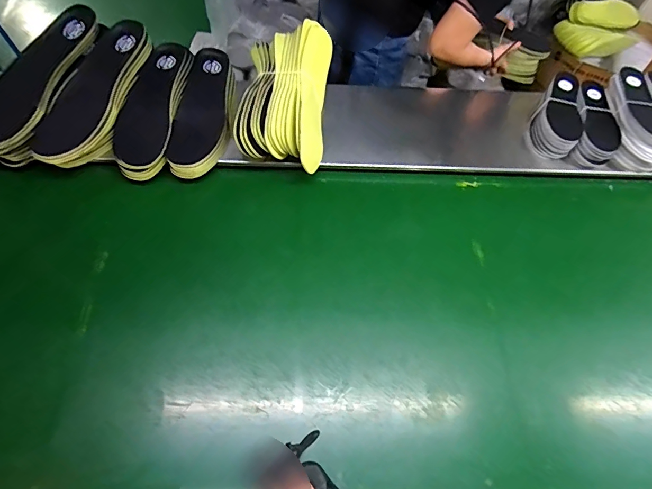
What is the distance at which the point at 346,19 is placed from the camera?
1.029m

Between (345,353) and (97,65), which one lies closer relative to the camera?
(345,353)

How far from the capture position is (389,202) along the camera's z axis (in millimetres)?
782

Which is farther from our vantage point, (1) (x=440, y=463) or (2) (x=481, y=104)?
(2) (x=481, y=104)

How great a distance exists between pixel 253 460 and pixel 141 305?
30.1cm

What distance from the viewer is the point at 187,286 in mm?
683

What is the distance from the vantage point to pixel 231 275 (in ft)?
2.310

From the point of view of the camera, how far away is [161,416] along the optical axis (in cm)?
57.2

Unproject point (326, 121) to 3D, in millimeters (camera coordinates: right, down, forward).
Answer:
(-1, -315, 1057)

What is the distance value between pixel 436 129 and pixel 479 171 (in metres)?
0.291

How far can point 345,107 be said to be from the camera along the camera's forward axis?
41.14 inches

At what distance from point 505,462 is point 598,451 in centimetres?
14.4

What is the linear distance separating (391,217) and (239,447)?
453 mm

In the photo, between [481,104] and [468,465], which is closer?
[468,465]

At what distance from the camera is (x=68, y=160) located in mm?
723

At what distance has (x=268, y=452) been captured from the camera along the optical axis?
0.553 meters

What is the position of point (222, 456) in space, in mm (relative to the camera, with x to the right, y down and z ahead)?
(-142, 289, 556)

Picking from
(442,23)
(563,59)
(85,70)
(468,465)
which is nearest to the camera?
(468,465)

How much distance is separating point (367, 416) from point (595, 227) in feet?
1.937

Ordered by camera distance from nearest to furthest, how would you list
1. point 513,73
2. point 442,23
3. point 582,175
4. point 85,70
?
point 85,70
point 582,175
point 442,23
point 513,73

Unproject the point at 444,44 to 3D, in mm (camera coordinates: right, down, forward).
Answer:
(275, -469, 984)

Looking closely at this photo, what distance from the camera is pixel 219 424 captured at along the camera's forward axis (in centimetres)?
57.2

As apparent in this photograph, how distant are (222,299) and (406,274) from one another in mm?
309
